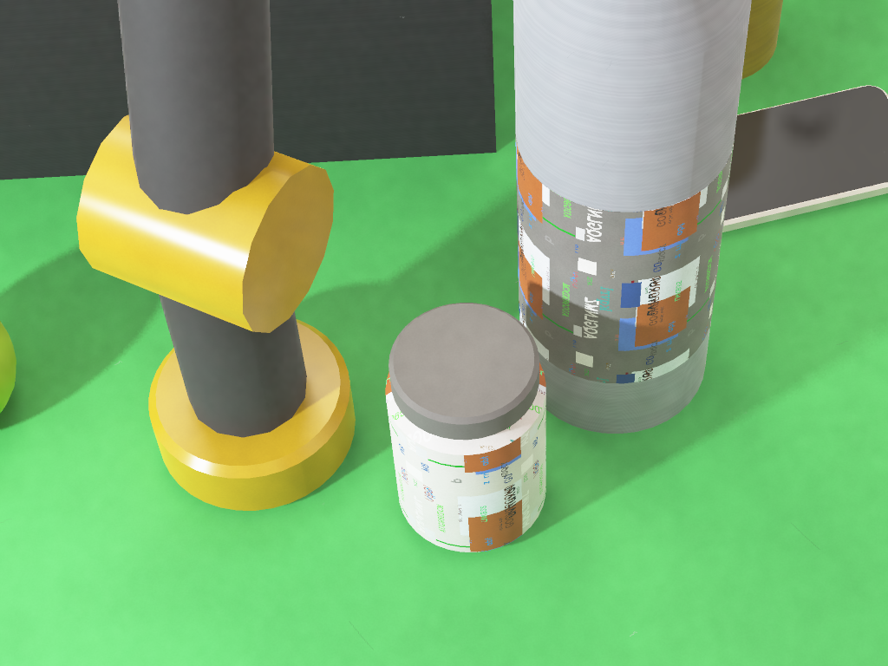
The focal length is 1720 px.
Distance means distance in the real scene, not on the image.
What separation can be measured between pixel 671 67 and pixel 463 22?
238 millimetres

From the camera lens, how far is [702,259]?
0.71 meters

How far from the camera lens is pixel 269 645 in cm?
73.4

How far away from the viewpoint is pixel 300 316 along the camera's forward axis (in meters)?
0.84

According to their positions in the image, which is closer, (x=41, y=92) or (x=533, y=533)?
(x=533, y=533)

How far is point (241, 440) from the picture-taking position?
75.7 cm

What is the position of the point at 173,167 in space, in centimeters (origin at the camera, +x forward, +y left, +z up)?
(63.3, 10.0, 6.1)

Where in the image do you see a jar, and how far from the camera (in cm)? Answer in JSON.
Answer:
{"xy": [467, 426], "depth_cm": 67.7}

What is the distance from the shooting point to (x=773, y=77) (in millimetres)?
925

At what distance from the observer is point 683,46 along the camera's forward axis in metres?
0.61

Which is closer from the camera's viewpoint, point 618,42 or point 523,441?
point 618,42

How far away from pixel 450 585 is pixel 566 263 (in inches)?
6.02

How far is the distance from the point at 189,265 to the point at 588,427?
22.6cm

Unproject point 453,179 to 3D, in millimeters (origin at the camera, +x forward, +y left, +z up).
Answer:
(891, -5, 79)

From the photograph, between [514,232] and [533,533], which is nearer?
[533,533]

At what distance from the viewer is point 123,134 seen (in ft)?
2.18

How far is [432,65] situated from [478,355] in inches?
8.35

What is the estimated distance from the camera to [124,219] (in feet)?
2.15
